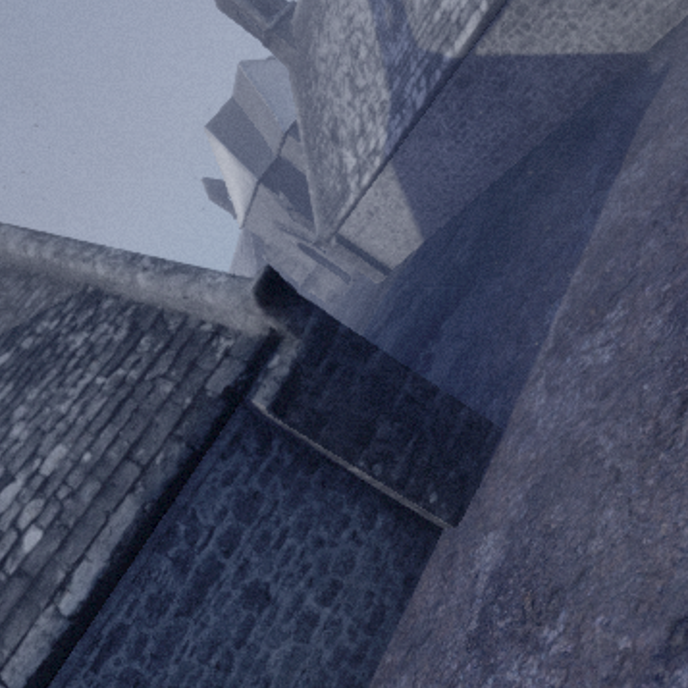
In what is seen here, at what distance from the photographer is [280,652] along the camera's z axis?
653 cm

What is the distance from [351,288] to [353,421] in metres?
30.7

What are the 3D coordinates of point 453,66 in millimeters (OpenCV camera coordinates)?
(2592, -6495, 13756)

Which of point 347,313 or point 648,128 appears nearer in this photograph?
point 648,128

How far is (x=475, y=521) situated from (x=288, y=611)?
210 cm

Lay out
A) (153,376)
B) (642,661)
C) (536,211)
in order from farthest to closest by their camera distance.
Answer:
(536,211) > (153,376) > (642,661)

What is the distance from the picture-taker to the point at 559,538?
502 cm

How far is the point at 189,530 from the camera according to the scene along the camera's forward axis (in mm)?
6522

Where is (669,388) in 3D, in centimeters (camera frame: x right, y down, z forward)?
(268, 36, 475)

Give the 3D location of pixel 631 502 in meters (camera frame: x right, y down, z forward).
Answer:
(2.17, 1.18, 4.45)

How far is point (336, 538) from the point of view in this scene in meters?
6.85

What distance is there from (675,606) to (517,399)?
149 inches

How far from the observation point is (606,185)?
8673 mm

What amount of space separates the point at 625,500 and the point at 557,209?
6.81 metres

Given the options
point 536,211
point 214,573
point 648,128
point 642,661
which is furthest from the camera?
point 536,211

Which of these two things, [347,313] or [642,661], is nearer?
[642,661]

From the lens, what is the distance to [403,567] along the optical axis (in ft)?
22.8

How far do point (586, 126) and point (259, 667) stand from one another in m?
10.7

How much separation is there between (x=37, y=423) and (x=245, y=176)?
2955 cm

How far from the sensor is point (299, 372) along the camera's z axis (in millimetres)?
6658

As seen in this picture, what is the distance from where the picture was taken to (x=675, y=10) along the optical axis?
32.4 ft

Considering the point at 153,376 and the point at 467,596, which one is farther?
the point at 153,376

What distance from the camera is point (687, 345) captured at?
483 centimetres
